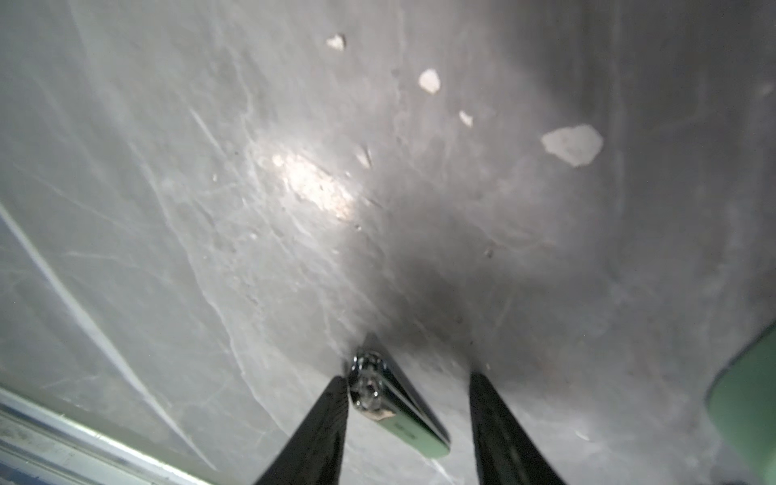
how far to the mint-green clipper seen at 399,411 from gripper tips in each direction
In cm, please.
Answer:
0.1 to the right, 0.2 down and 0.5 back
